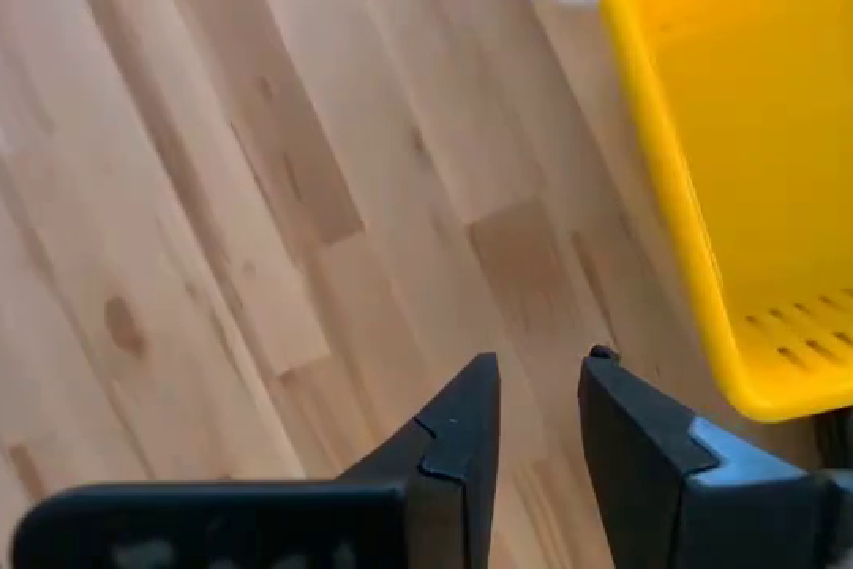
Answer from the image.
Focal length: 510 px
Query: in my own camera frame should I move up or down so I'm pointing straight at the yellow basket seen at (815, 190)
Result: up
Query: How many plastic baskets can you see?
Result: Just one
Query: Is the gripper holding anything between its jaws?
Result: No, there is nothing between the jaws.
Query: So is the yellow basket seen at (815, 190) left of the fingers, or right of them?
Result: right
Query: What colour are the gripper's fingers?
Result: Mostly black
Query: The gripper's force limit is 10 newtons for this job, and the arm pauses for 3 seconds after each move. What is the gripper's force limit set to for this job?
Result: 10 newtons
